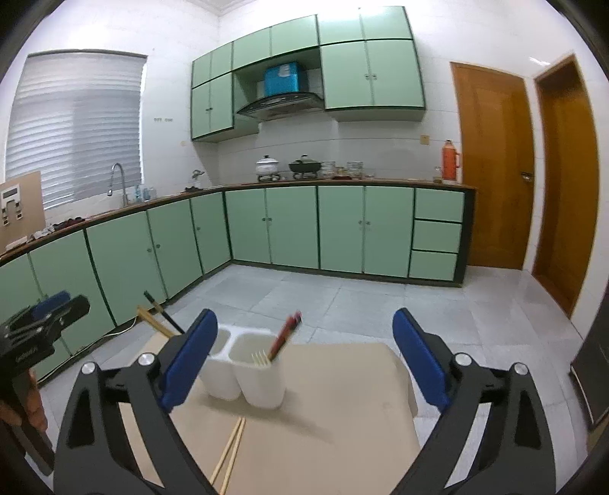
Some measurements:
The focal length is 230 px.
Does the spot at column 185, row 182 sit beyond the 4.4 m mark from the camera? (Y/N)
N
